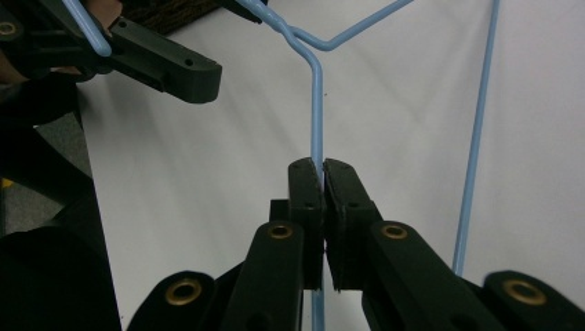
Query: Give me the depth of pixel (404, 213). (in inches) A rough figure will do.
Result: 7
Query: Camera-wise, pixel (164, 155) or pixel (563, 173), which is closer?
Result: pixel (563, 173)
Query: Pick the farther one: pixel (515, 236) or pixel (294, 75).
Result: pixel (294, 75)
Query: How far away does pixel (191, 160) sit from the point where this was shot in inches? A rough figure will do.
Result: 9
